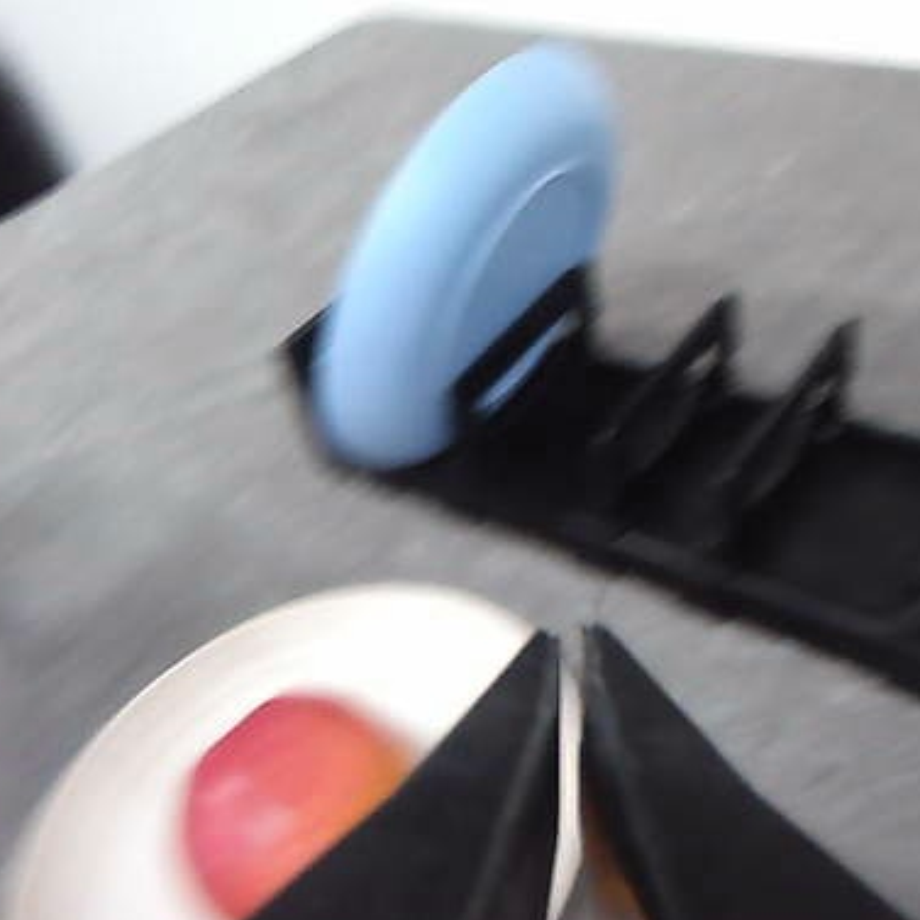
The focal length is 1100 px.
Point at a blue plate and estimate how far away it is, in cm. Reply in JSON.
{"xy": [489, 208], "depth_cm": 43.2}
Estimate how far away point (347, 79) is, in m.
0.964
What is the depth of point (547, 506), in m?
0.486
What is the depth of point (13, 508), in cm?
59.0
